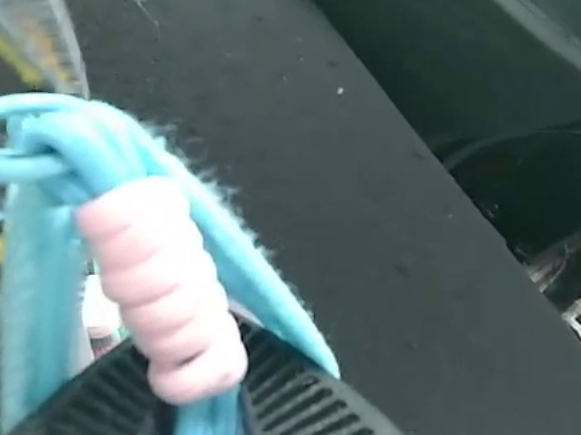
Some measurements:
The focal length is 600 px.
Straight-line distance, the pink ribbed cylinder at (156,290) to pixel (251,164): 30 cm.
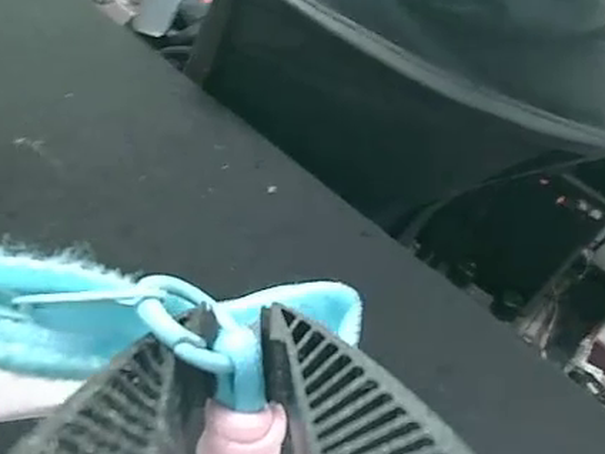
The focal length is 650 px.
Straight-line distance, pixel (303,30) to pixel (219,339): 49 cm.
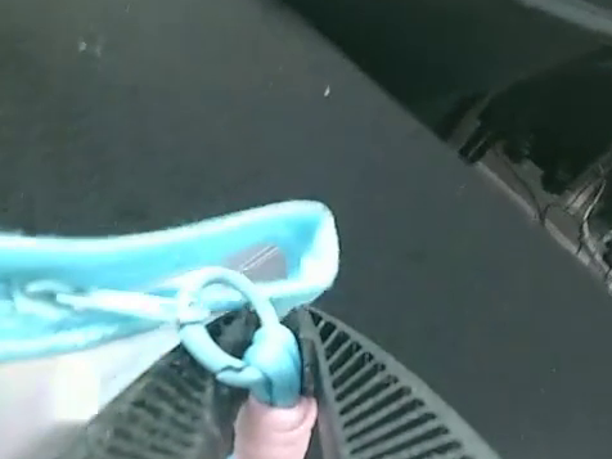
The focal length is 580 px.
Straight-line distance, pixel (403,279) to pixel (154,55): 24 cm.
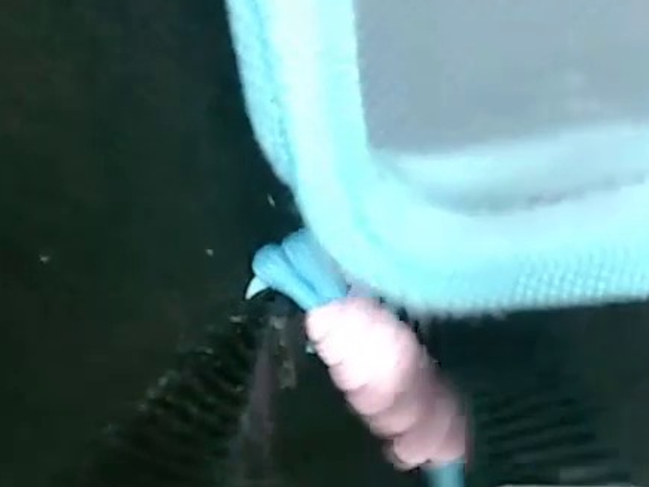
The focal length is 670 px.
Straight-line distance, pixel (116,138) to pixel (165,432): 5 cm.
